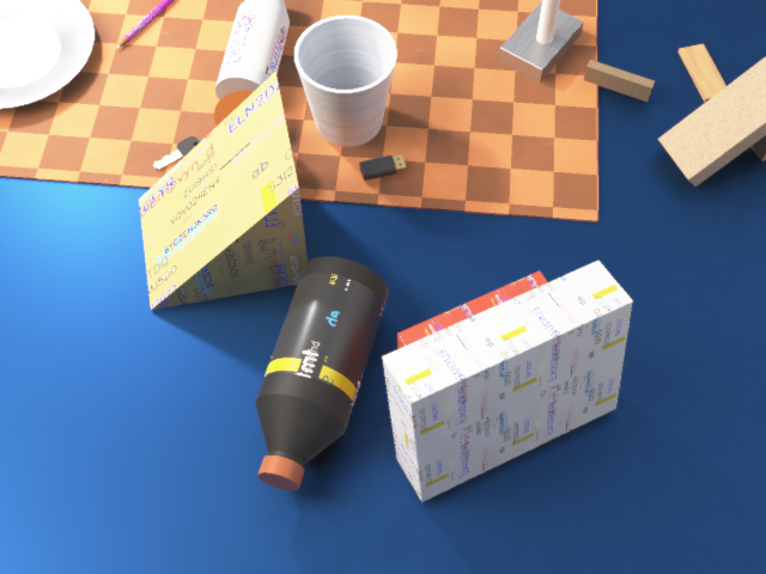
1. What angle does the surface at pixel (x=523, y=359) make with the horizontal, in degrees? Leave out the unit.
79
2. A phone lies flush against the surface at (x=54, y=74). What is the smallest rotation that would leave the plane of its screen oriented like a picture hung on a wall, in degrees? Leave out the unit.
69
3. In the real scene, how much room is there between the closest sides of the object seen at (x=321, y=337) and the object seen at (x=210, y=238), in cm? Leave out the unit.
0.9
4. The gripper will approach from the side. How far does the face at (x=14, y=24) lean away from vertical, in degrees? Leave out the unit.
90
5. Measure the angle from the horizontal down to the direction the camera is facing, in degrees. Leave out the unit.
60
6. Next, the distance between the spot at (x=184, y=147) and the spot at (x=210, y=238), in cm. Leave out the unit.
14.7
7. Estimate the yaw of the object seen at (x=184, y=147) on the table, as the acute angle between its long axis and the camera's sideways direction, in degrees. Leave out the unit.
35
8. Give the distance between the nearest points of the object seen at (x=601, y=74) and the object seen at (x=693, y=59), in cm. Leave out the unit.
4.5
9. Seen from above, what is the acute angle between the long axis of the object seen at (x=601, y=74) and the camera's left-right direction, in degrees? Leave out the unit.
25
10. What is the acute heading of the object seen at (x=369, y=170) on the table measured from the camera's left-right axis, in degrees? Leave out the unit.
15
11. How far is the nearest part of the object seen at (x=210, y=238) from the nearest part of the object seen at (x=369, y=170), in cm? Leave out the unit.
6.0
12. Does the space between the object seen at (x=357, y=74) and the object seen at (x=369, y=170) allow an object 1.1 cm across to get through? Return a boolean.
True
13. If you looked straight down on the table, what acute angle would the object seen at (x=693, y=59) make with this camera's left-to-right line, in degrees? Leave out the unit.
75
